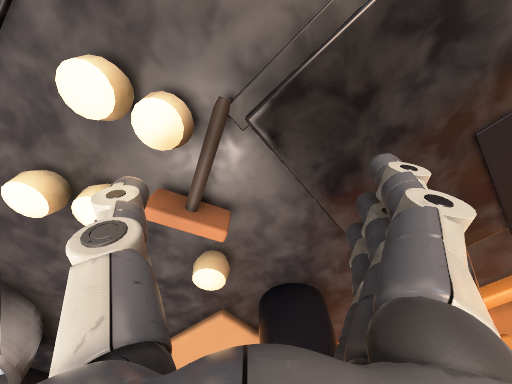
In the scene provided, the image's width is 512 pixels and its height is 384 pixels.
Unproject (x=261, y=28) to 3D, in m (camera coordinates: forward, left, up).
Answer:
(0.184, -0.005, 0.147)

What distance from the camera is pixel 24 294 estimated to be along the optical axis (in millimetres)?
369

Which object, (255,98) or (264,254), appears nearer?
(255,98)

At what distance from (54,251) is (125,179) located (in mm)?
297

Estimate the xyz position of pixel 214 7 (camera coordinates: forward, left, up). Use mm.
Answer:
(177, 36, 160)

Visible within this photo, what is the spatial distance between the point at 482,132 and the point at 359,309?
25.5 centimetres

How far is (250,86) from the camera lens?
198mm

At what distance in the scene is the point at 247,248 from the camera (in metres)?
0.314

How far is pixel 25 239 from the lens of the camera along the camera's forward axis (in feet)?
1.003

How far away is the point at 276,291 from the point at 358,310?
291mm

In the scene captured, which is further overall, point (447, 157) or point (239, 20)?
point (447, 157)

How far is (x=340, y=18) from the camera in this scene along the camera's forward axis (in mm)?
173

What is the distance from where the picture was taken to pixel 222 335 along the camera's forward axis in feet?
1.317

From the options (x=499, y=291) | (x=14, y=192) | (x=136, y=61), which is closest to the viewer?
(x=136, y=61)

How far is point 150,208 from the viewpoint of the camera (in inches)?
8.75

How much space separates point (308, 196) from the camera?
269 millimetres

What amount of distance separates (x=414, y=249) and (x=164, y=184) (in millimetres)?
260

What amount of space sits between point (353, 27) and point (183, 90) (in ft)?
0.535

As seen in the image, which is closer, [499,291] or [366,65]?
[366,65]

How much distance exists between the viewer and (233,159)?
9.62 inches

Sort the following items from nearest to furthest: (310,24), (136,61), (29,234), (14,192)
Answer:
1. (310,24)
2. (136,61)
3. (14,192)
4. (29,234)

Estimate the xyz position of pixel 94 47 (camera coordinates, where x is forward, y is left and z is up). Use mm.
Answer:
(191, 151, 135)
